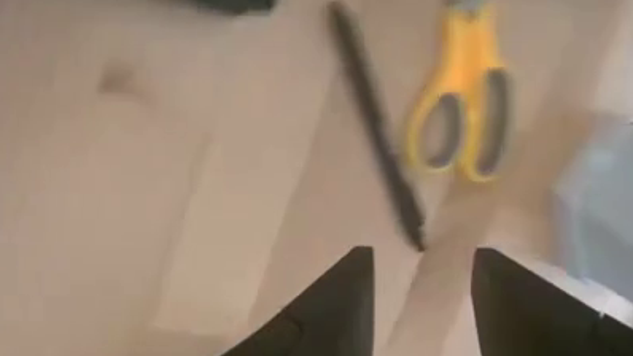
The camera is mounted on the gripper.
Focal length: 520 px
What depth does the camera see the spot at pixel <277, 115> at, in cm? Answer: 24.8
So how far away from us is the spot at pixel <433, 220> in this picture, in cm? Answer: 29.8
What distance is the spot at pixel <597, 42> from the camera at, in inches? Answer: 12.7
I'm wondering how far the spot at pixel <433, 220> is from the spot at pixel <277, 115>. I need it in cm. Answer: 11.4
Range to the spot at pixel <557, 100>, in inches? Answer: 12.6
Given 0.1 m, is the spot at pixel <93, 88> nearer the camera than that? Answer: no
